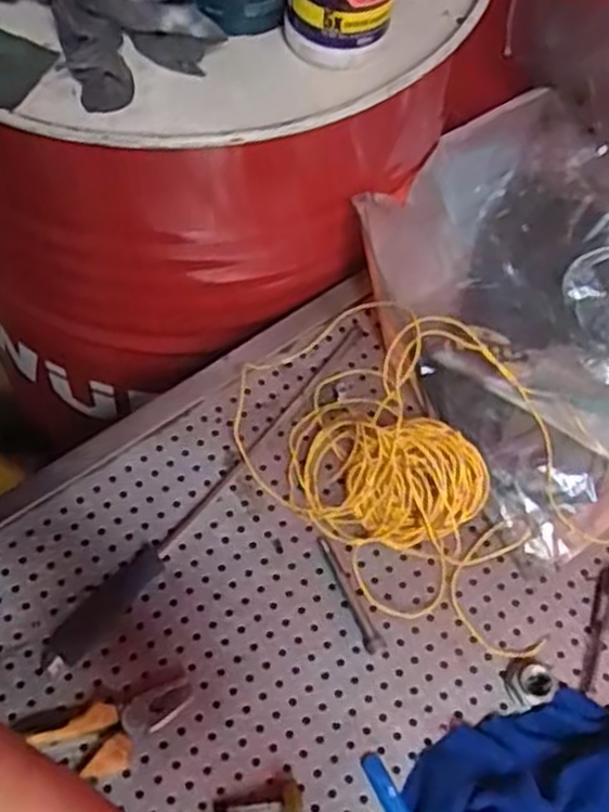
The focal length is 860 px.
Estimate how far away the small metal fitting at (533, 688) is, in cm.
64.0
